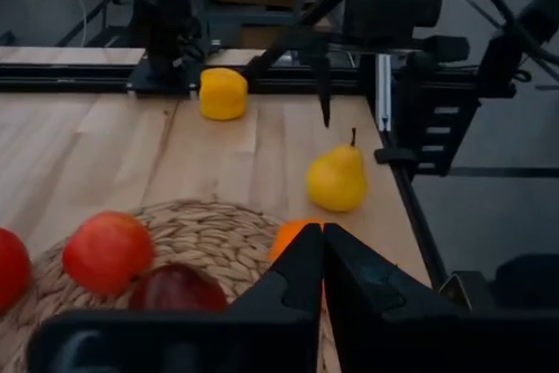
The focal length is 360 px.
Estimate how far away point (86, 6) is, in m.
3.208
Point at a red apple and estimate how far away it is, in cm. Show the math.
Position in the image: (177, 287)
Opposite edges: (138, 286), (221, 288)
Apparent size = sqrt((221 - 138)^2 + (288 - 286)^2) = 83 px
Real size: about 6.5 cm
Distance from the camera = focal length * real size / apparent size = 360 * 6.5 / 83 = 28.2 cm
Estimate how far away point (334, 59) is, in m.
0.727
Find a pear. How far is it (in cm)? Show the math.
Position in the image: (336, 180)
Opposite edges: (307, 176), (363, 167)
Apparent size = sqrt((363 - 307)^2 + (176 - 167)^2) = 57 px
Real size: about 6.8 cm
Distance from the camera = focal length * real size / apparent size = 360 * 6.8 / 57 = 42.9 cm
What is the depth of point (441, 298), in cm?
6.3
